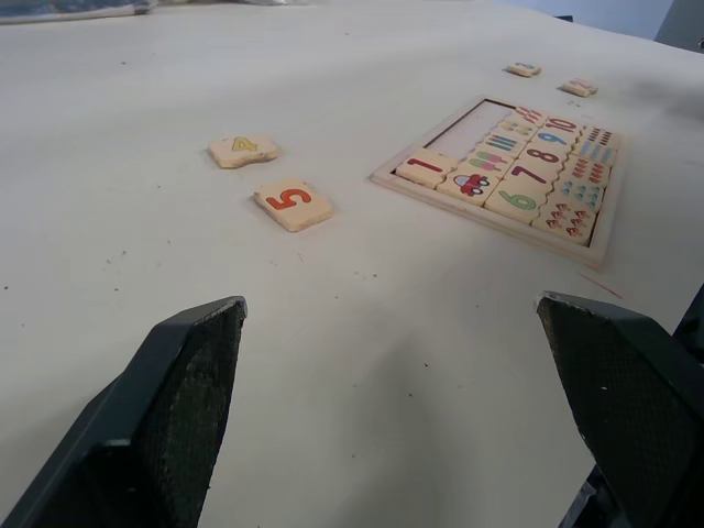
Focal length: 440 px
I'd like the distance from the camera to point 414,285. around 18.9 cm
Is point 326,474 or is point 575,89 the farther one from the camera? point 575,89
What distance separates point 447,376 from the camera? around 15.2 cm
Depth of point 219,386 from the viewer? around 8.5 cm
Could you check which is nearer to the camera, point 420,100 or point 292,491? point 292,491
